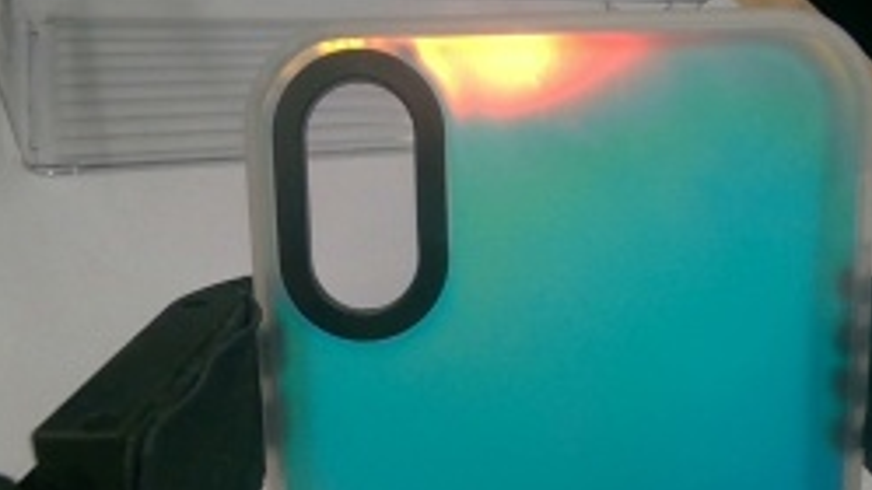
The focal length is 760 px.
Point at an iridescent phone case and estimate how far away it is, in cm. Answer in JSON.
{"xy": [562, 463], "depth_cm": 8.1}
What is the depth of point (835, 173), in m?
0.079
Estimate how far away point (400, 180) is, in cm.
29.8
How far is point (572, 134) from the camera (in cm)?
7.9
